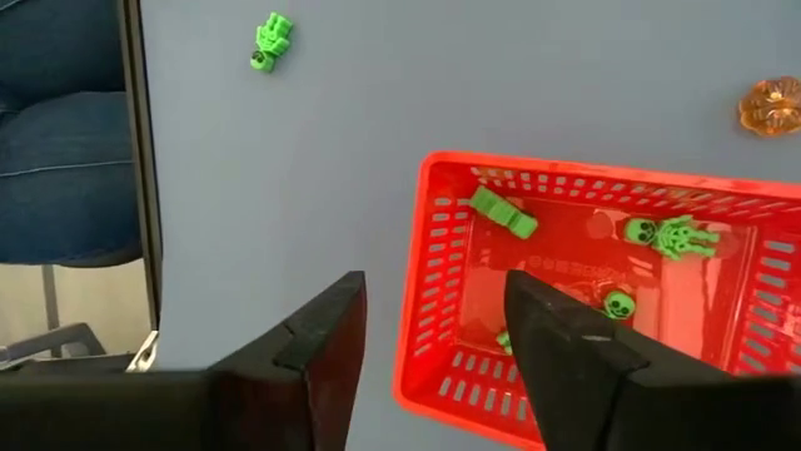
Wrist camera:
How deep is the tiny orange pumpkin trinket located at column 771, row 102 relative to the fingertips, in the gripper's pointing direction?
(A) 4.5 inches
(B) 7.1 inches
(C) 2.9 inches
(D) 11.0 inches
C
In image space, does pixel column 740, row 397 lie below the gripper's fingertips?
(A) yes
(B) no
A
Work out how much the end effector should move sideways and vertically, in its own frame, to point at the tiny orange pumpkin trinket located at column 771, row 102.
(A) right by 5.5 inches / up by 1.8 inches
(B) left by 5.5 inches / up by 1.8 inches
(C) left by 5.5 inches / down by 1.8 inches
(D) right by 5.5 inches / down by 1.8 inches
A
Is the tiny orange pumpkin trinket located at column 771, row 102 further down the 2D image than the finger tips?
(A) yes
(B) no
B
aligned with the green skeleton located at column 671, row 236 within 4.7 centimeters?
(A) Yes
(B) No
B
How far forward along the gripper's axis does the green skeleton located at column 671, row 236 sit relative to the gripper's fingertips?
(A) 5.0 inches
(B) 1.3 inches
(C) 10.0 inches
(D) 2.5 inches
D
